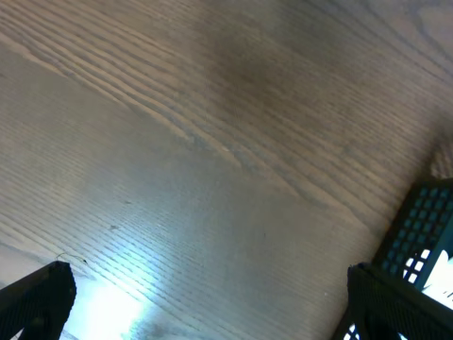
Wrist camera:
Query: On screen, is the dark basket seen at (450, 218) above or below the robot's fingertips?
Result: Above.
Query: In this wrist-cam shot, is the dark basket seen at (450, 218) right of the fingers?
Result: Yep.
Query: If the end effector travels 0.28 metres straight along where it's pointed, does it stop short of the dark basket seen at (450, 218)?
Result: Nope.
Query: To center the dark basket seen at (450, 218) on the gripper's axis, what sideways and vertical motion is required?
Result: Right 0.211 metres; down 0.080 metres.
